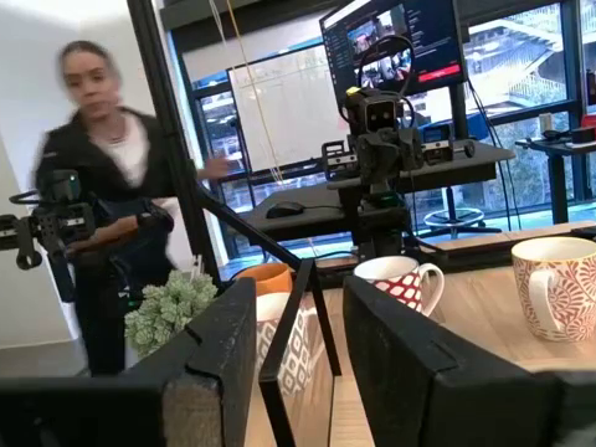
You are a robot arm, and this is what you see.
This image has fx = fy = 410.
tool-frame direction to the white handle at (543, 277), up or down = down
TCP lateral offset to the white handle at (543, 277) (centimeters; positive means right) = 29.7
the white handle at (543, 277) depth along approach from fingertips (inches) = 11.7
